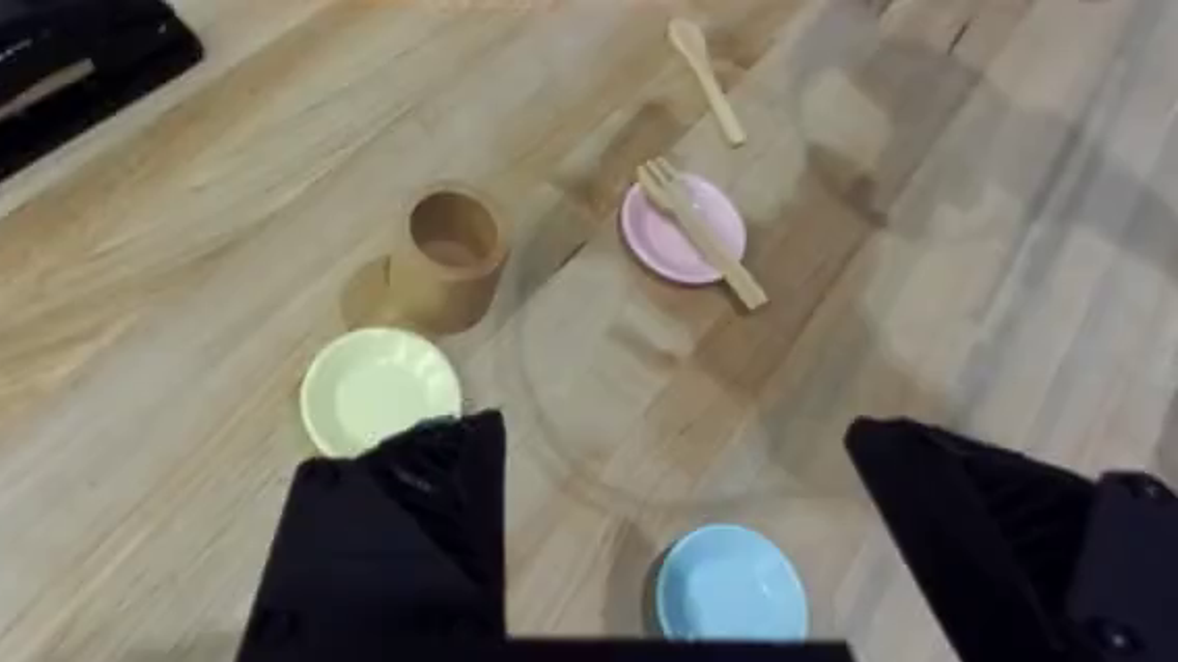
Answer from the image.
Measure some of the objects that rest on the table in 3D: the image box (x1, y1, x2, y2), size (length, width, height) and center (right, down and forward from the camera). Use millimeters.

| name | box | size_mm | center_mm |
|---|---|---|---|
| wooden cup | [386, 187, 508, 334] | [60, 54, 58] | [-74, -34, 394] |

